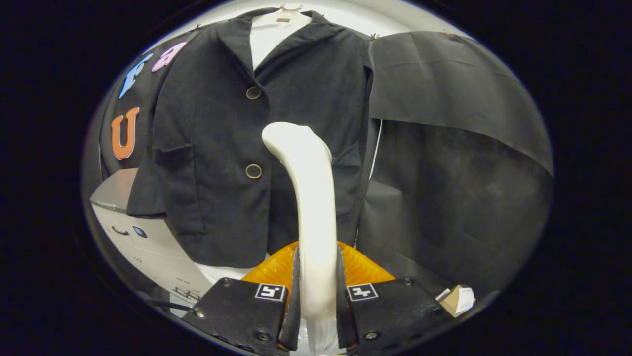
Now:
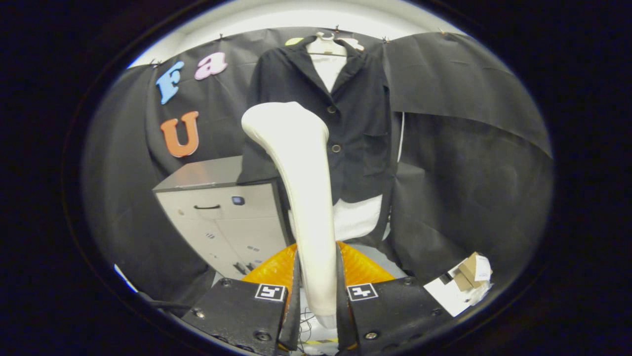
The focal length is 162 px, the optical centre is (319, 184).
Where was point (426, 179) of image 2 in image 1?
[403, 203]
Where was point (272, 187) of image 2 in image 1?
[166, 223]
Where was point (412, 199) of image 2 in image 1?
[382, 224]
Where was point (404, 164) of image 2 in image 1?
[377, 183]
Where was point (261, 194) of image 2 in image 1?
[159, 229]
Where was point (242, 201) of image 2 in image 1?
[143, 234]
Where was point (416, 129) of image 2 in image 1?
[395, 140]
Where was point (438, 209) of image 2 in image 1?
[415, 240]
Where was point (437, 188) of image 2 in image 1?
[415, 215]
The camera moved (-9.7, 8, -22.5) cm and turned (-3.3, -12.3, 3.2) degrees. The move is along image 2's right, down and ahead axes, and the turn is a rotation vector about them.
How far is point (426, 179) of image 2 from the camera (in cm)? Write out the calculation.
In image 1: (403, 203)
Lens distortion: too large to triangulate
Estimated depth: about 88.5 cm
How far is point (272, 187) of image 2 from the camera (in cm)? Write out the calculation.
In image 1: (166, 223)
Lens distortion: too large to triangulate
Estimated depth: about 48.7 cm
